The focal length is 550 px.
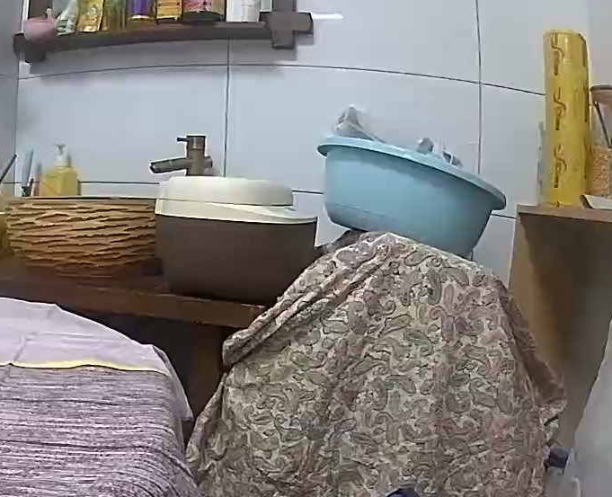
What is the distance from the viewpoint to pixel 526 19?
117.5 cm

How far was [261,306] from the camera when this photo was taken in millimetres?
822

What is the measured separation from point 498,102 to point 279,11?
532 millimetres

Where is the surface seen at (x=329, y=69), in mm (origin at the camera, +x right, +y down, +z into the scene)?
(70, -410, 1237)

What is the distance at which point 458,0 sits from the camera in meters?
1.19

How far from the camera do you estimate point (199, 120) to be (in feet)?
4.19

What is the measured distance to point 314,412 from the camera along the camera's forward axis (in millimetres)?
799

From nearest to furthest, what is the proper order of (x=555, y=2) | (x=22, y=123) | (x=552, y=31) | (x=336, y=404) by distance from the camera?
(x=336, y=404) < (x=552, y=31) < (x=555, y=2) < (x=22, y=123)

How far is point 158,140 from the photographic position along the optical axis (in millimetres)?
1290

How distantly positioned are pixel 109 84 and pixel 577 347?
1269mm

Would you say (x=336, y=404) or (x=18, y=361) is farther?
(x=336, y=404)

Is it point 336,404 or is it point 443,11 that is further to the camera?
point 443,11

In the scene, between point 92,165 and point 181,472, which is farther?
point 92,165

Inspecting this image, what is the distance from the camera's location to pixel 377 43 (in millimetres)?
1220

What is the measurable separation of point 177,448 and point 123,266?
63.3 centimetres

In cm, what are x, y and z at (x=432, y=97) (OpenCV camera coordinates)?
(30.1, -34.5, 121.7)

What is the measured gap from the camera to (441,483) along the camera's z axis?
2.595 feet

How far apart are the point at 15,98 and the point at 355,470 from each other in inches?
48.65

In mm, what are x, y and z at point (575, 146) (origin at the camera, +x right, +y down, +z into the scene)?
(535, -210, 980)

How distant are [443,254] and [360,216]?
0.16 metres

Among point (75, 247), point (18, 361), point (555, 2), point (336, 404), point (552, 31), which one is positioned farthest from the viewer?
point (555, 2)

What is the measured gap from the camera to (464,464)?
0.79 metres

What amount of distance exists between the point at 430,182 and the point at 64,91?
972 millimetres
